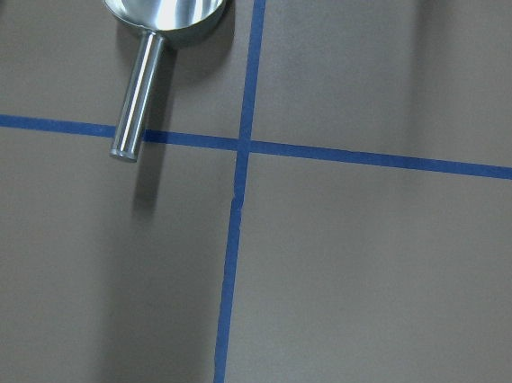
What's the actual width across the shiny metal rod at (124, 148), in cm? Digits only.
Answer: 1.5
